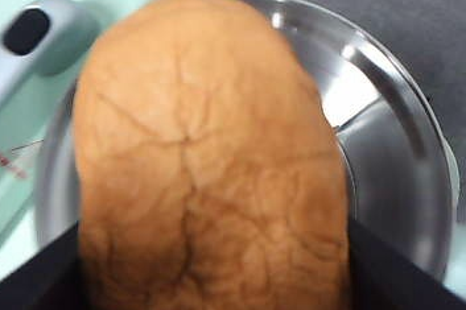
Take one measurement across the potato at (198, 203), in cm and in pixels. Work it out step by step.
Actual size ≈ 4.7 cm
Opposite edges: (79, 208), (347, 198)
Size in pixels = √((347 − 79)² + (208 − 198)²) = 268 px
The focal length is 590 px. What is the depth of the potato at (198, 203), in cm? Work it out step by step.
Depth = focal length × actual size ÷ size in pixels = 590 × 4.7 ÷ 268 = 10.3 cm
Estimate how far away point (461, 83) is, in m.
0.38
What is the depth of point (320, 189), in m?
0.10
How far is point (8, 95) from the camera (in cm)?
25.3
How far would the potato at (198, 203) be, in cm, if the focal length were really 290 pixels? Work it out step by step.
Depth = focal length × actual size ÷ size in pixels = 290 × 4.7 ÷ 268 = 5.1 cm
